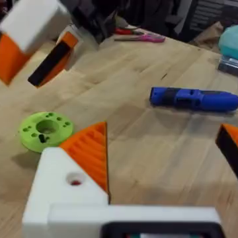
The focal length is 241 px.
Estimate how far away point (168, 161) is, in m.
0.403
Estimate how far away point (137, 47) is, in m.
0.813
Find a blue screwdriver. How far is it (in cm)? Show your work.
Position in the image: (194, 98)
Opposite edges: (197, 111), (199, 89)
Size in pixels = √((199 - 197)² + (111 - 89)²) = 22 px
True size ≈ 4.8 cm
Distance from the camera = focal length · true size / size in pixels = 241 · 4.8 / 22 = 52.6 cm
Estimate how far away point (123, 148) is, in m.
0.414
